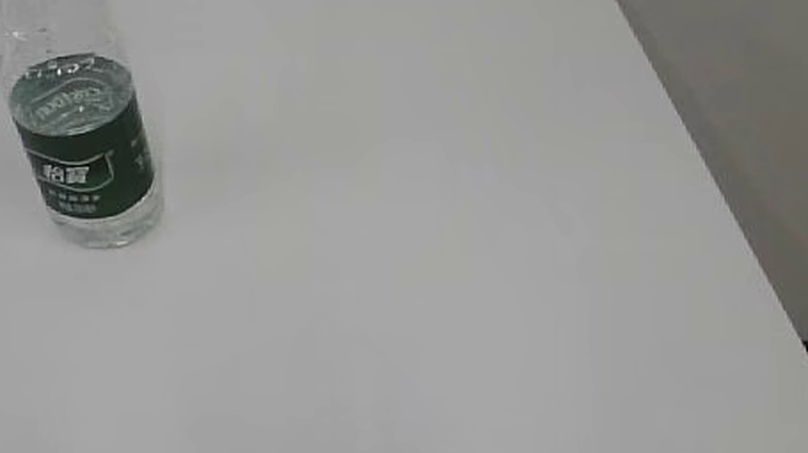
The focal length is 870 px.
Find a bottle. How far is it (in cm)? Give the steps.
Position in the image: (54, 39)
Edges: (10, 107), (129, 69)
Span in pixels = √((129 − 10)² + (107 − 69)²) = 125 px
Real span ≈ 5.6 cm
Depth = focal length × real span / span in pixels = 870 × 5.6 / 125 = 39.0 cm
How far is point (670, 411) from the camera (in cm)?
39.6
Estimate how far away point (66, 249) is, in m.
0.449
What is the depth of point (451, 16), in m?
0.583
